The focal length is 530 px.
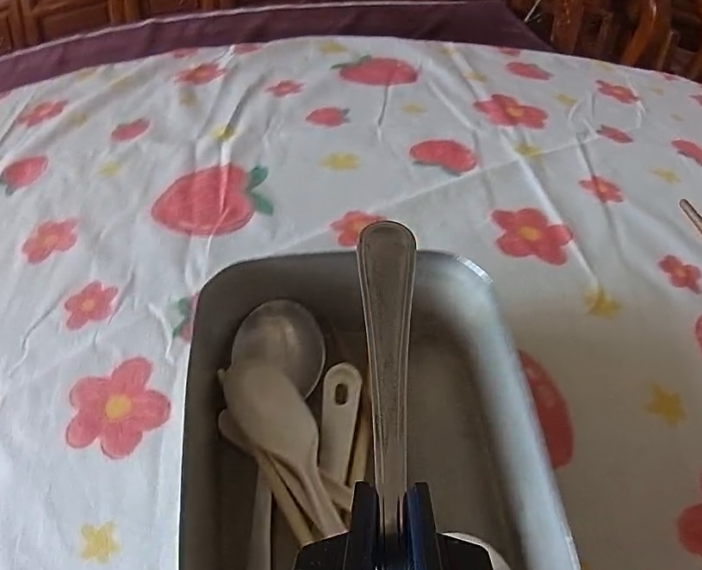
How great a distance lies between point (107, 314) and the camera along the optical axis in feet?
0.890

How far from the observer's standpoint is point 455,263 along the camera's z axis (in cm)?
22.3

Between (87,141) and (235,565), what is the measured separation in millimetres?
374

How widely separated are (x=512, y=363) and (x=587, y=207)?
21.2cm

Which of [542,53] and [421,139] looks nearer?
[421,139]

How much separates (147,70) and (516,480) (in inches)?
20.95

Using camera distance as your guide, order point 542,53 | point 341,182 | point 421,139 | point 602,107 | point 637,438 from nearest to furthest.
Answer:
point 637,438 < point 341,182 < point 421,139 < point 602,107 < point 542,53

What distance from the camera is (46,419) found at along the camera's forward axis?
0.735ft

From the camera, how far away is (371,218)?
327 mm

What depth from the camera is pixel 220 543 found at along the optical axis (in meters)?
0.178

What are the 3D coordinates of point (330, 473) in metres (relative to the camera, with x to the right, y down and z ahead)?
(-0.009, 0.074, 0.199)

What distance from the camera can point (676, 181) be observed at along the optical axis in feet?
1.287

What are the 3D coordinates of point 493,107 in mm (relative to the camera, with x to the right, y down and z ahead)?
(124, -164, 450)

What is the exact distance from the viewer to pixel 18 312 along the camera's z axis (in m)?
0.273

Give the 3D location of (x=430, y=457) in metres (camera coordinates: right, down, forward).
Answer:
(0.034, 0.073, 0.215)

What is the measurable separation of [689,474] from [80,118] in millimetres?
544

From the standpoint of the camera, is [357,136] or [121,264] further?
[357,136]

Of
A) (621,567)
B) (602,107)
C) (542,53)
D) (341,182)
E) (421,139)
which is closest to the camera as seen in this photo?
(621,567)

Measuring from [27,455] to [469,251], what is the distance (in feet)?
0.869

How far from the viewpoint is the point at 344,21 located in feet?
3.079

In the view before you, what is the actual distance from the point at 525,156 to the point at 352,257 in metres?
0.232

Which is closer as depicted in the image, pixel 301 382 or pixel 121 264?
pixel 301 382

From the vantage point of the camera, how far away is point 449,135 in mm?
407
